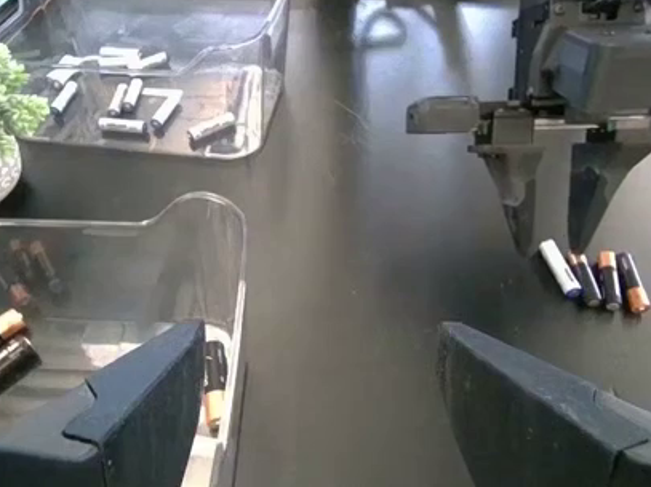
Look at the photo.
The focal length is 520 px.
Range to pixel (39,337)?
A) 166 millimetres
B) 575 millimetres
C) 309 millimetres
C
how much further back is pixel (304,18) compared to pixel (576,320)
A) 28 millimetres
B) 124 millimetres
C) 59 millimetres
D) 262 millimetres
D
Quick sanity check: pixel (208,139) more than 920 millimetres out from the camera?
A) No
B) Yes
A
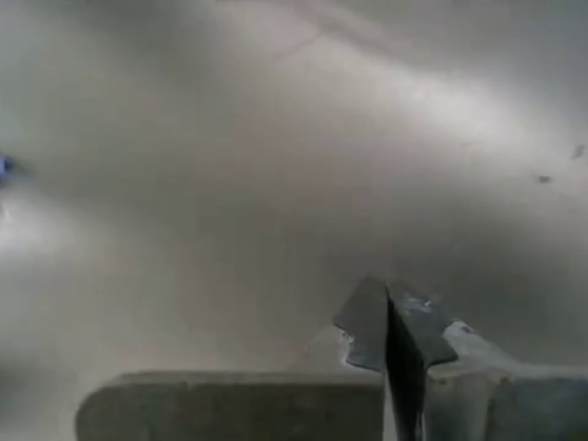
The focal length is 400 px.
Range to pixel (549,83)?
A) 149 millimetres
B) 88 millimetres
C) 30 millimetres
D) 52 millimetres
A
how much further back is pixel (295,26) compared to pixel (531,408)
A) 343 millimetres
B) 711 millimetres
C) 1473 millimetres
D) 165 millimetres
D
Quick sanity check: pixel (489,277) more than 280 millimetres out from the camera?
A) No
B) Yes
A
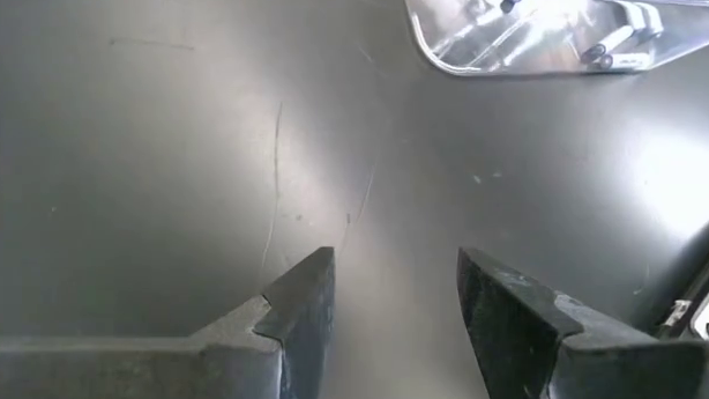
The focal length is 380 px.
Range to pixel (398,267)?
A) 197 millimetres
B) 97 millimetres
A
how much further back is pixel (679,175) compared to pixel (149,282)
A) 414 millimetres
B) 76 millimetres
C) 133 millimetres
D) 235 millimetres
C
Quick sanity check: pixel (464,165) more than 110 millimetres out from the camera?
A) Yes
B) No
A
